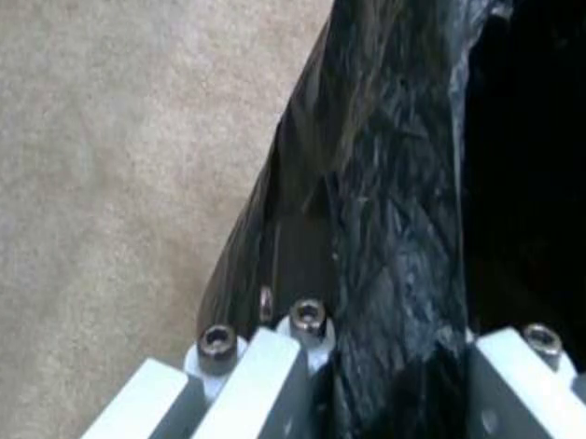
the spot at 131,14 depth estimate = 59.7 cm
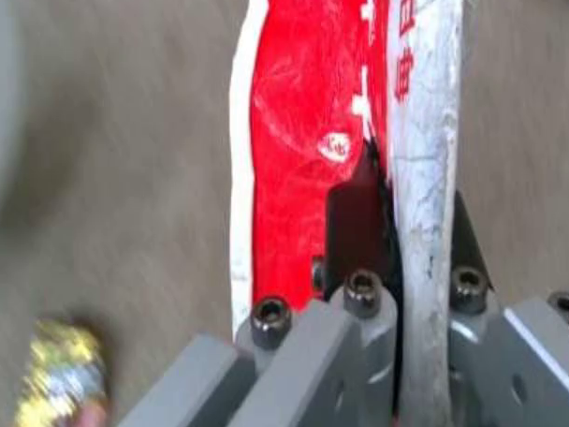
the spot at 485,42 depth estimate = 42.5 cm
